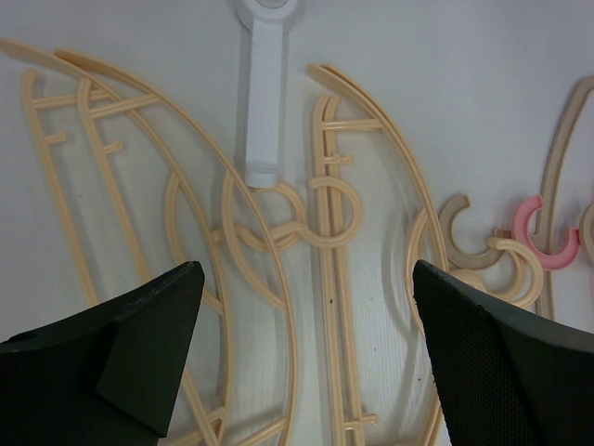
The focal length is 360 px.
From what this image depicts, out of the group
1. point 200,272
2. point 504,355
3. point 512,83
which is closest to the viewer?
point 504,355

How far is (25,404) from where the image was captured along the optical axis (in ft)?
0.20

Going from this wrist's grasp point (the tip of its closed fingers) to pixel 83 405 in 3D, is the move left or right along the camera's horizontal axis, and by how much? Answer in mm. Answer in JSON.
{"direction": "left", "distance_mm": 45}

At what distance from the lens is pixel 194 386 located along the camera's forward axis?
0.30 metres

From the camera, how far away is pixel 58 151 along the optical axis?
0.31m

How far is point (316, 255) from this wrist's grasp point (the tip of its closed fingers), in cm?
19.0

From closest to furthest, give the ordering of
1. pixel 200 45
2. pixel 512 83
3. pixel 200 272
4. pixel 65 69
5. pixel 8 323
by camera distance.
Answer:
pixel 200 272, pixel 8 323, pixel 65 69, pixel 200 45, pixel 512 83

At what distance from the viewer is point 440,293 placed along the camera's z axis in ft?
0.39

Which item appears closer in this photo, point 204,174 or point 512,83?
point 204,174

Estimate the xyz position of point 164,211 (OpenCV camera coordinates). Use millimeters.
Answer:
(-121, -11, 319)

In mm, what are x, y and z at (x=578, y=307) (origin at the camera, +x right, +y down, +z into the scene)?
(293, 88, 379)

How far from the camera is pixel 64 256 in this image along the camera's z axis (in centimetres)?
30.1

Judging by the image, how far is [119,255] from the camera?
0.31m

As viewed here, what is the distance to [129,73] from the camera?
1.034ft

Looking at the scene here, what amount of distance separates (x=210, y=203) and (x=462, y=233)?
0.25 metres

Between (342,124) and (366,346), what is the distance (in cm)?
21.0

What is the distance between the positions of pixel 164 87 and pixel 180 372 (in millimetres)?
286

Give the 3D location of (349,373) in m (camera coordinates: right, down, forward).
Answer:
(0.043, 0.136, 0.326)

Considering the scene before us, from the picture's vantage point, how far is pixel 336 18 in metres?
0.37

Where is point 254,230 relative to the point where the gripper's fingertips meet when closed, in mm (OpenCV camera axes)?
(-43, -13, 180)

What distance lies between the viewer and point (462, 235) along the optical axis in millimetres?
368

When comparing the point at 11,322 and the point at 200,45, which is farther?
the point at 200,45

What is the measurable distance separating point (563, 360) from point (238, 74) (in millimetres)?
345

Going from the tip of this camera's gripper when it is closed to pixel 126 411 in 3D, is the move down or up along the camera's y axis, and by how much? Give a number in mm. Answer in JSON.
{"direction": "down", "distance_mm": 28}

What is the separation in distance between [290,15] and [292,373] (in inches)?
12.96

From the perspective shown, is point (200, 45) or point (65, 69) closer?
point (65, 69)

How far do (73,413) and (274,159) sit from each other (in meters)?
0.27
